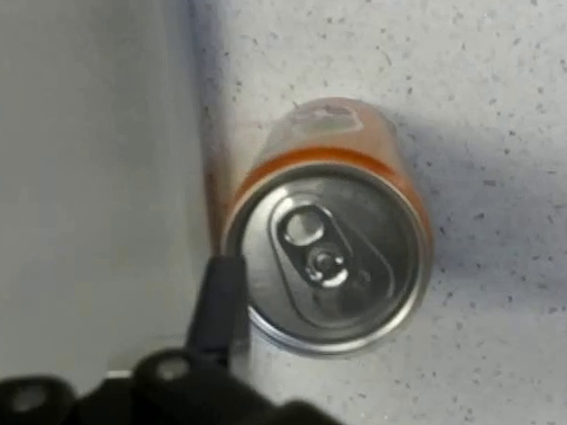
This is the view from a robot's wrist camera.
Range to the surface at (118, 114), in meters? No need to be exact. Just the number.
0.31
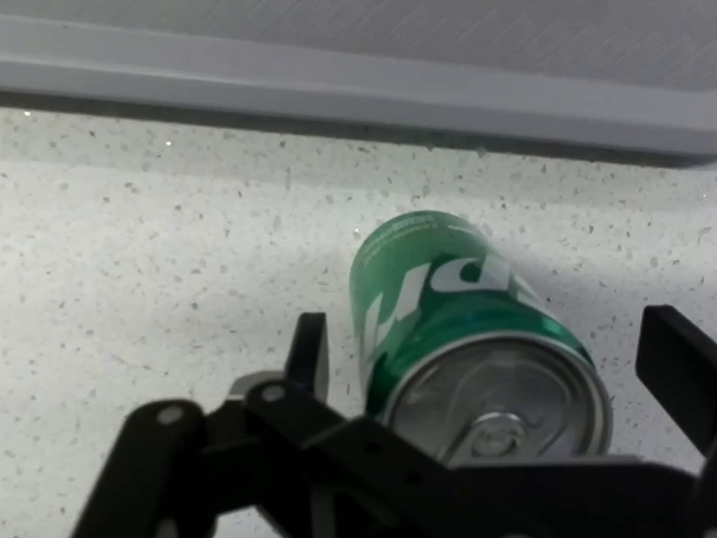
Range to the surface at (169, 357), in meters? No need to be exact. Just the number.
0.23
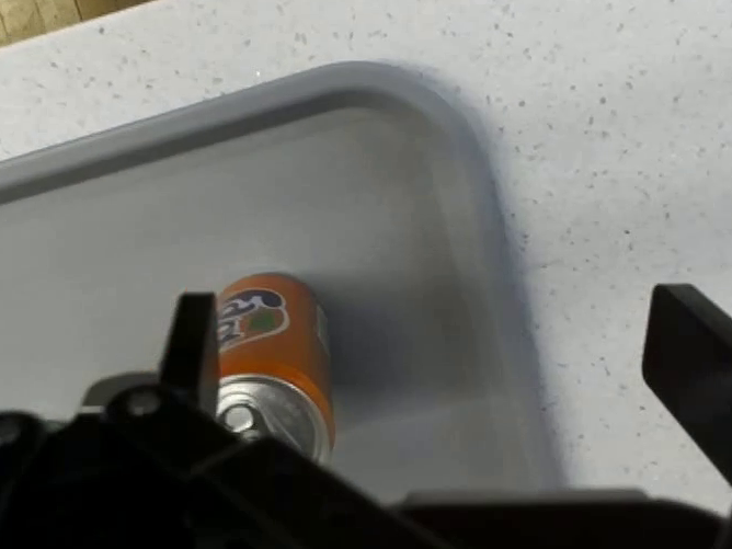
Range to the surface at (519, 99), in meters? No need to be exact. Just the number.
0.35
